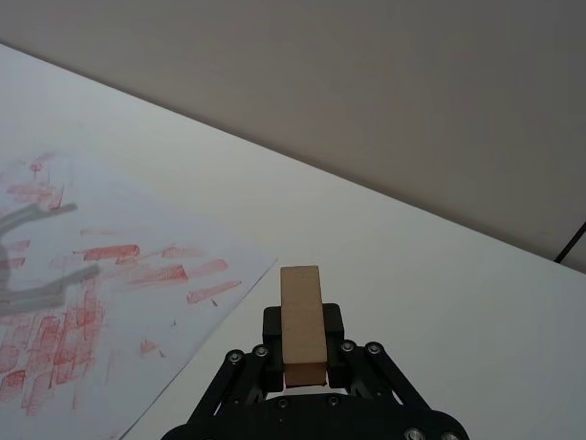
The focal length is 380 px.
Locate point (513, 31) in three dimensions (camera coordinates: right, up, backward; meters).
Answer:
(0.165, 0.141, -0.277)

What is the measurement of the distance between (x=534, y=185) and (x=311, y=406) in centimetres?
31.2

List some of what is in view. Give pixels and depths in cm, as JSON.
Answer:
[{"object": "light tan stamp", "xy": [301, 320], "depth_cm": 15.4}]

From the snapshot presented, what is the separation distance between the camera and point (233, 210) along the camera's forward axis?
1.151 feet

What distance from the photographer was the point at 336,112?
1.252 feet

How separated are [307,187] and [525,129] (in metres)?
0.196

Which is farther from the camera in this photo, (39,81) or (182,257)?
(39,81)

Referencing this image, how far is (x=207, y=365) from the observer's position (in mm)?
254

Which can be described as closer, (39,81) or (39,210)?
(39,210)

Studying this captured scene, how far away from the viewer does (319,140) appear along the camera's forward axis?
0.408m

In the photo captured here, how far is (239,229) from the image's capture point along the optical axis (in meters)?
0.336

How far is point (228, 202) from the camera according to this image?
357 mm

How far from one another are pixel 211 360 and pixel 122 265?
11.0cm

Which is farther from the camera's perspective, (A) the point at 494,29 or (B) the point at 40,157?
(B) the point at 40,157

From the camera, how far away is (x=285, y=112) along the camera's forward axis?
411mm

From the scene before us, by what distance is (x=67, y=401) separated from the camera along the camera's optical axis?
0.230m

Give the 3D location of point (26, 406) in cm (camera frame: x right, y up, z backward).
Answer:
(-16.2, -11.3, -22.6)
